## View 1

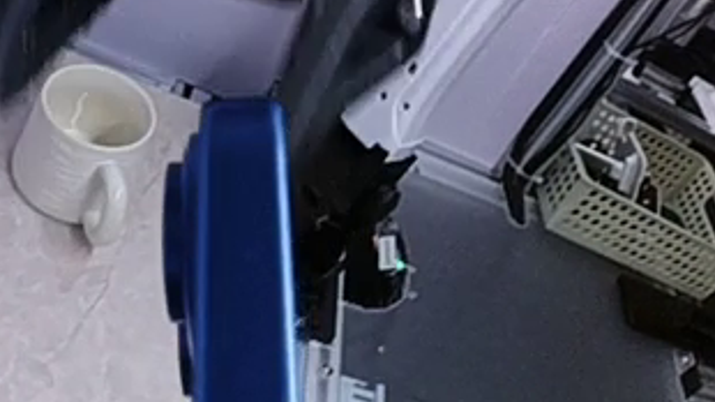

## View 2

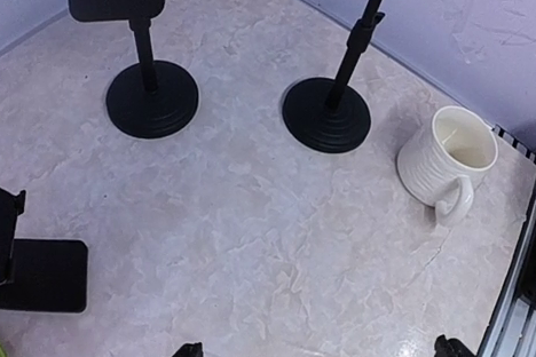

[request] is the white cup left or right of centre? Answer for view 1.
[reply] Left
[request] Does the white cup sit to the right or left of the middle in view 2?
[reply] Right
